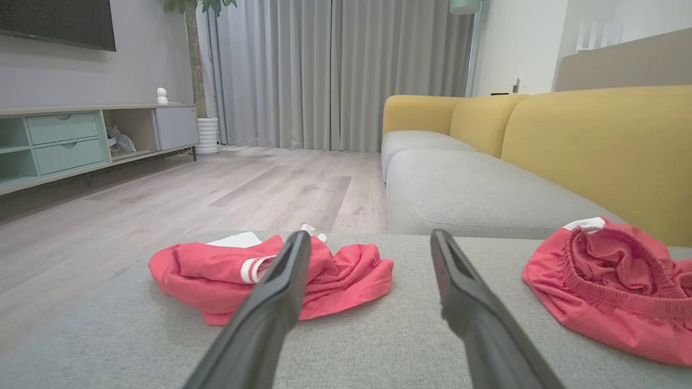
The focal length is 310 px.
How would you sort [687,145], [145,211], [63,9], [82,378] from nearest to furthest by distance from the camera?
1. [82,378]
2. [687,145]
3. [145,211]
4. [63,9]

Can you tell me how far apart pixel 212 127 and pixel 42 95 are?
138.3 centimetres

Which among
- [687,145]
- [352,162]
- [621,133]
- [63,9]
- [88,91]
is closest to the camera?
[687,145]

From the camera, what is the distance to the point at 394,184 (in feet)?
3.964

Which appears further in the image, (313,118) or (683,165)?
(313,118)

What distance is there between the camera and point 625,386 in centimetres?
21.3

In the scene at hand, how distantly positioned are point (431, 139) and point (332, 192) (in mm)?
797

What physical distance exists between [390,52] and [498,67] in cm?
136.6

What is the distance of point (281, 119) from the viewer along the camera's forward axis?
12.610 feet

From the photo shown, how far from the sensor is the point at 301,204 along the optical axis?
1.842 meters

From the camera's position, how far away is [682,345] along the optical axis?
0.712ft

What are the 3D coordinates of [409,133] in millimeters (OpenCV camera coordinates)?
(540, -520, 2625)

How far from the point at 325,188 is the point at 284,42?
229.1 centimetres

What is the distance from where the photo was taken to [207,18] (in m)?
3.607

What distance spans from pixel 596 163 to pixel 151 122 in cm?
273.1

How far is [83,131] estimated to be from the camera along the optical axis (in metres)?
1.831

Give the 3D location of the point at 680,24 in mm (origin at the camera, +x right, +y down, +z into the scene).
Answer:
(1432, -740, 1181)

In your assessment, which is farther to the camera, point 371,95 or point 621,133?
point 371,95

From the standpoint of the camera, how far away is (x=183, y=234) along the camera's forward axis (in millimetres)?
1407

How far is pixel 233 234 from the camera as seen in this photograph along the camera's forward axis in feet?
1.726

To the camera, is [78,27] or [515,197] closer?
[515,197]

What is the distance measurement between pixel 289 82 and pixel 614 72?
10.430ft

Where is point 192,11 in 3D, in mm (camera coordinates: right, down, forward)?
(-1424, -1704, 3016)
